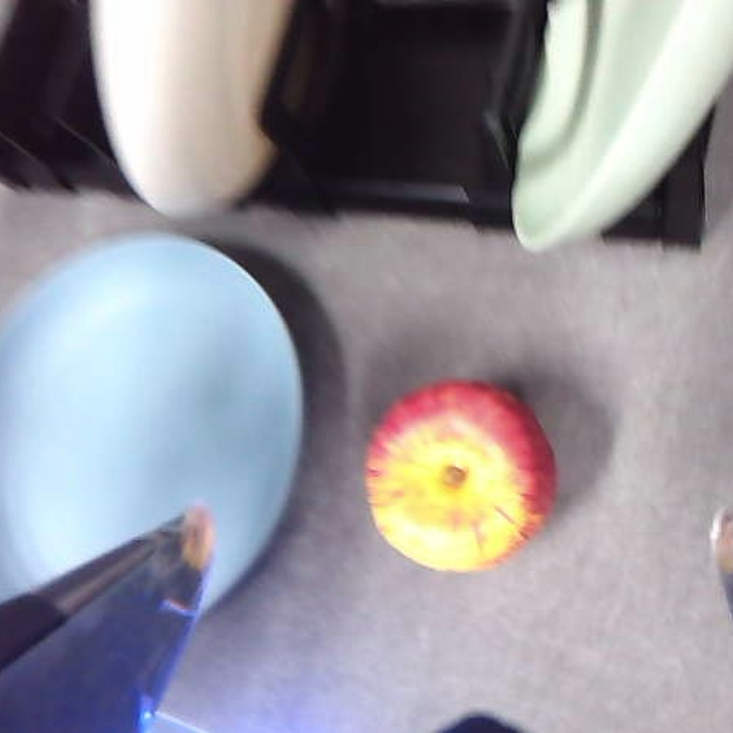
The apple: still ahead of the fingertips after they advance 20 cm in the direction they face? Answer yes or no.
No

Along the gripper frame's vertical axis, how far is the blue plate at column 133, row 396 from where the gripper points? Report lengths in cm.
6.8 cm down

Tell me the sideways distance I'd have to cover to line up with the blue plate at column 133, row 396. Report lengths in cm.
17.1 cm to the left

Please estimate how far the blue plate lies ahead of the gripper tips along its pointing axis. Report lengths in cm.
23.4 cm

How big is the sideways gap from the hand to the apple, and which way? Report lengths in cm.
0.2 cm to the left

